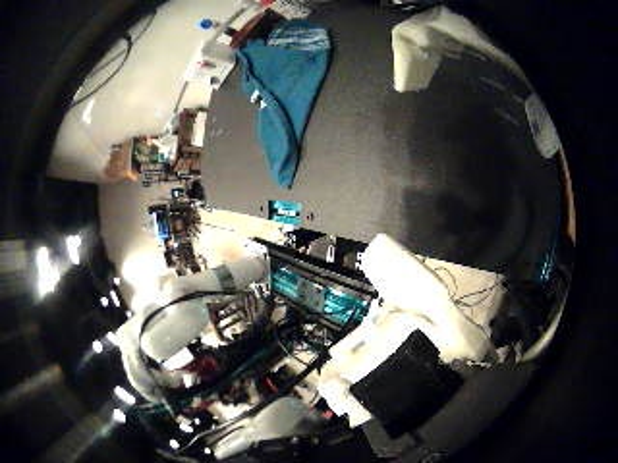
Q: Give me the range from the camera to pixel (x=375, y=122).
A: approximately 166mm
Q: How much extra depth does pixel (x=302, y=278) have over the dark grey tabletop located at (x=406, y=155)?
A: approximately 249mm
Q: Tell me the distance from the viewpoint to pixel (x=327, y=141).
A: approximately 215mm
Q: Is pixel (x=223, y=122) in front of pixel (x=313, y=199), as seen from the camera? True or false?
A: false
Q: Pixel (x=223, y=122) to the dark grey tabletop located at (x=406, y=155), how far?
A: approximately 594mm
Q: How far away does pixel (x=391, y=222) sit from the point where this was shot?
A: approximately 183mm
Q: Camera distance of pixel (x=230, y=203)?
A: approximately 443mm
